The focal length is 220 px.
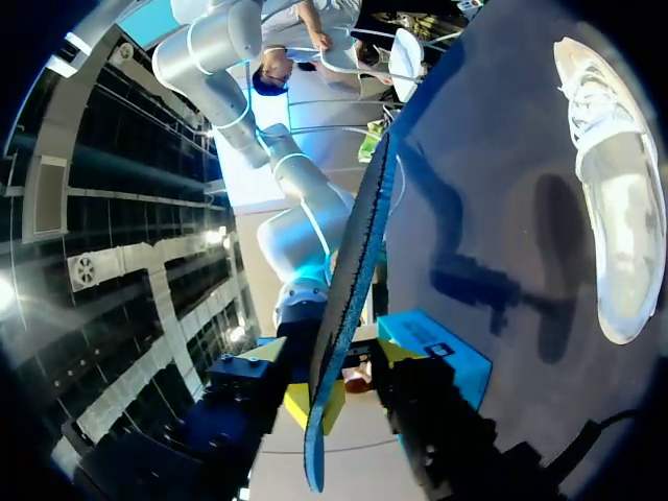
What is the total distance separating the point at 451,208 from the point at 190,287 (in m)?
5.446

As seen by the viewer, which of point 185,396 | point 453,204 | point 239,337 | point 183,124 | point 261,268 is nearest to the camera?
point 453,204

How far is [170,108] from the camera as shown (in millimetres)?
3044

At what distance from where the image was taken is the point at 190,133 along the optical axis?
4036 millimetres

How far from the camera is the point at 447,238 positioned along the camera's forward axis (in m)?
0.468

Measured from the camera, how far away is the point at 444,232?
1.570ft

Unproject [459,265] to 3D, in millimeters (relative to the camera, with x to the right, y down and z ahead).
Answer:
(280, 22, 427)

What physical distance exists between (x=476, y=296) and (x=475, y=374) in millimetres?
154

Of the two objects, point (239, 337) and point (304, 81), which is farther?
point (239, 337)

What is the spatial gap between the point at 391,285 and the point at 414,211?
0.387 metres

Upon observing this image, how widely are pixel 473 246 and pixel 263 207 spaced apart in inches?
82.23

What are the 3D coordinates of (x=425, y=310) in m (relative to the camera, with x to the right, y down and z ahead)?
(0.278, 0.164, 0.605)

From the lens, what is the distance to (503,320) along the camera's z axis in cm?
28.6

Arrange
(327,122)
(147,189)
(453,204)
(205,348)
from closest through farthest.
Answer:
(453,204) → (327,122) → (147,189) → (205,348)

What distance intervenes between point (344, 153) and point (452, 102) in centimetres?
176.6

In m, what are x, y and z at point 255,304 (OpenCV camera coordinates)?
(-0.921, 0.583, 2.495)

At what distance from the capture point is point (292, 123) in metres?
1.709

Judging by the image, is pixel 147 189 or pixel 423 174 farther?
pixel 147 189

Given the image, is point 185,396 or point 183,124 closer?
point 185,396

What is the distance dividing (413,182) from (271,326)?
2.514m

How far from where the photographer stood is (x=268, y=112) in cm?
142.2

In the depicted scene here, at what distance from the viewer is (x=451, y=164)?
40.2 centimetres

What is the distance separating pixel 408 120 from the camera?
1.785 ft
